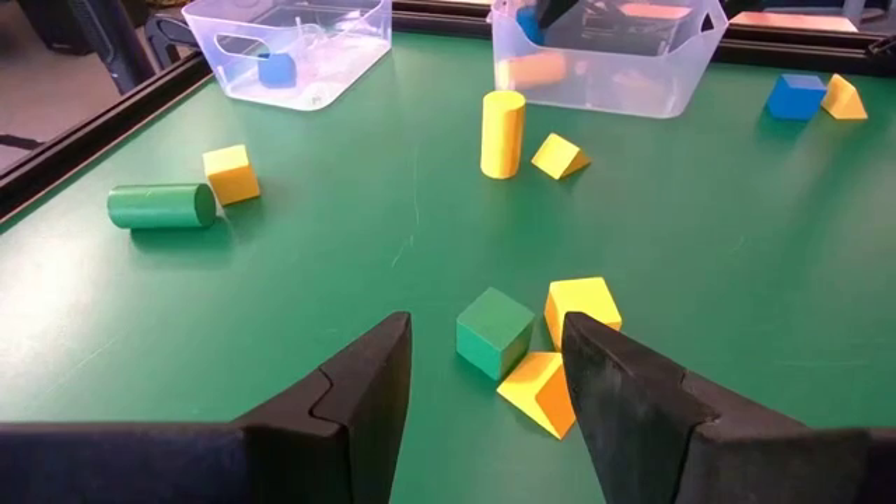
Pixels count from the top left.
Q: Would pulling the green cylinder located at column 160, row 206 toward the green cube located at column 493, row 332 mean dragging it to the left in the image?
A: no
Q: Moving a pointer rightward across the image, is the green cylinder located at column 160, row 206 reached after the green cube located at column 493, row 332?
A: no
